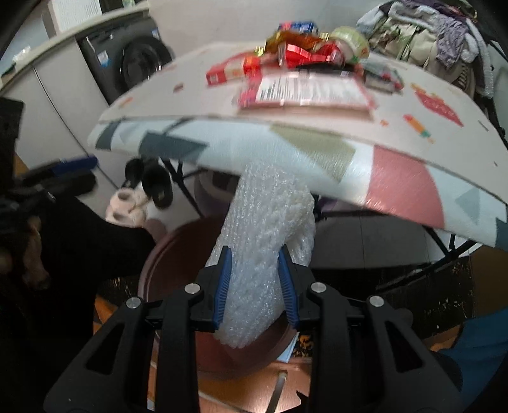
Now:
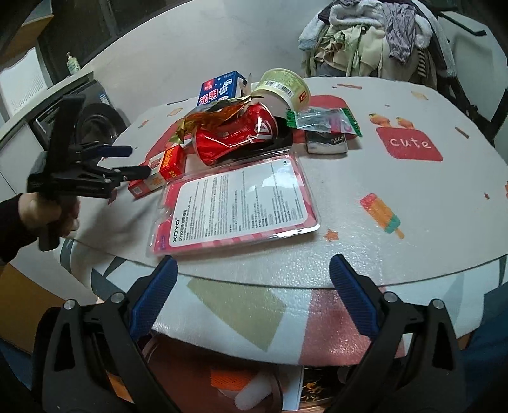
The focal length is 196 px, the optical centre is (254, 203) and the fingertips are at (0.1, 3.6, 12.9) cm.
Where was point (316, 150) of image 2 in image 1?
[371, 83]
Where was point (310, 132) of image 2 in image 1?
[368, 73]
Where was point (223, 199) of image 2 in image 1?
[305, 85]
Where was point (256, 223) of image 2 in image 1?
[332, 99]
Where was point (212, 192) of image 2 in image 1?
[294, 81]
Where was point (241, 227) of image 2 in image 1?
[321, 99]
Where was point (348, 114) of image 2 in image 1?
[396, 73]
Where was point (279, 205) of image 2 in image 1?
[348, 95]
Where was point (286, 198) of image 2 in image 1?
[353, 94]
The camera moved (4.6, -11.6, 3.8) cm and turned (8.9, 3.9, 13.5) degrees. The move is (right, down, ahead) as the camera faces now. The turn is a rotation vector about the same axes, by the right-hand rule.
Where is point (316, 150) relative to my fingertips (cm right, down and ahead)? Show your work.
Match in image 1: (371, 83)
Lens distortion: too large to triangulate
Depth by eye ~ 21.3 cm
Right of the camera ~ 7.2 cm
Down from the camera ~ -6.1 cm
Offset = (right, down, depth) - fingertips = (7.2, -6.1, 21.3) - (0.1, 3.6, 12.9) = (7.1, -9.7, 8.4) cm
Between the fingers? no
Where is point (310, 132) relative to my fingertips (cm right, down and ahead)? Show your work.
Match in image 1: (368, 73)
Lens distortion: too large to triangulate
Depth by eye ~ 21.0 cm
Right of the camera ~ 6.6 cm
Down from the camera ~ -8.2 cm
Offset = (right, down, depth) - fingertips = (6.6, -8.2, 21.0) - (0.1, 3.6, 12.9) = (6.5, -11.8, 8.1) cm
Between the fingers? no
